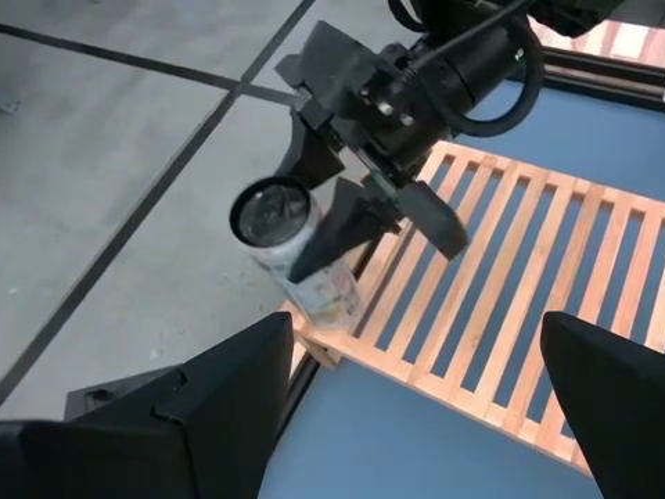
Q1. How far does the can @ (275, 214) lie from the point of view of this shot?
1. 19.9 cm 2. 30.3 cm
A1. 2

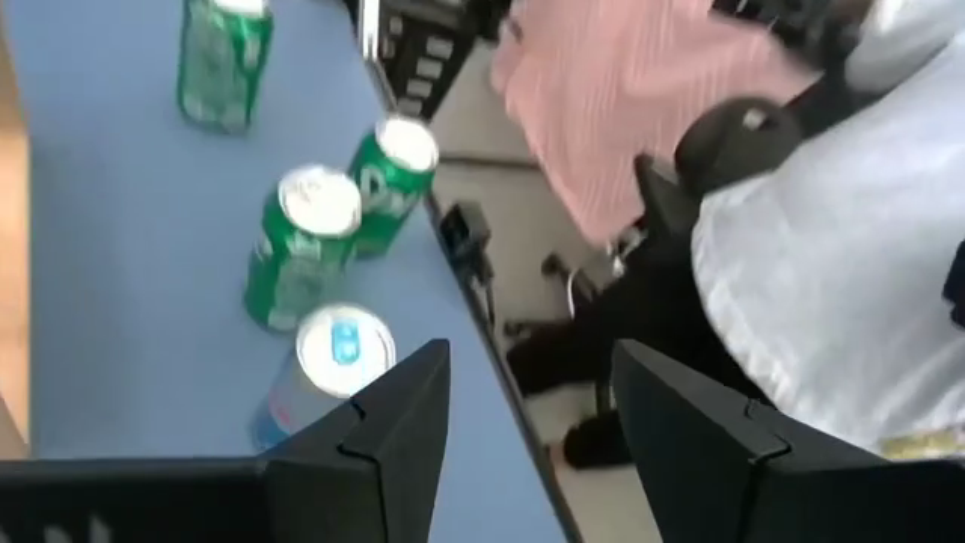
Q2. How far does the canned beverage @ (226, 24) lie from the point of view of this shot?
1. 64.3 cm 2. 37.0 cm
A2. 2

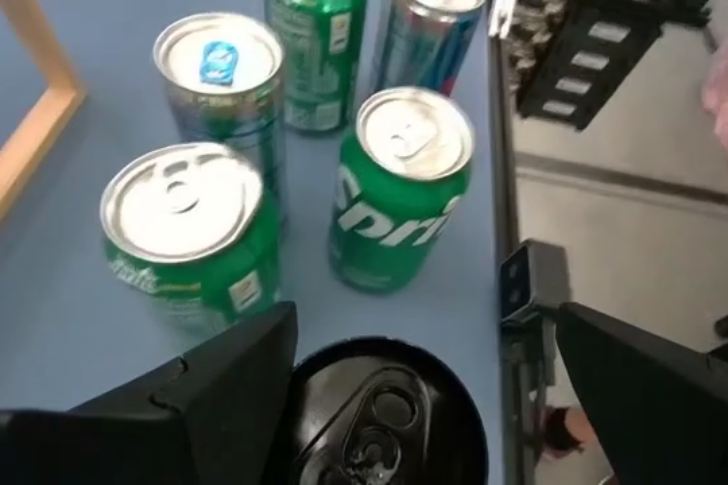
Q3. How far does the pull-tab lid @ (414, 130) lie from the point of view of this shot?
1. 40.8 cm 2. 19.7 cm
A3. 2

